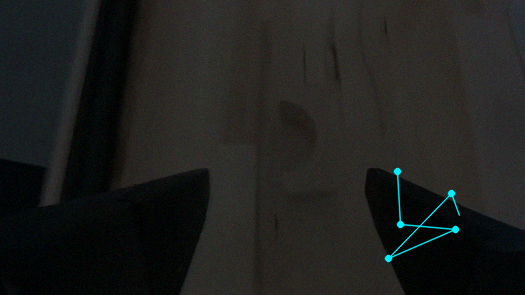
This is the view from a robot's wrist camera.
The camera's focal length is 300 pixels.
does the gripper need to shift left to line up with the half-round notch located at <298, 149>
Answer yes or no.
no
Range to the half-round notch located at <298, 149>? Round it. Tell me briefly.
Roughly 19 cm from the viewpoint.
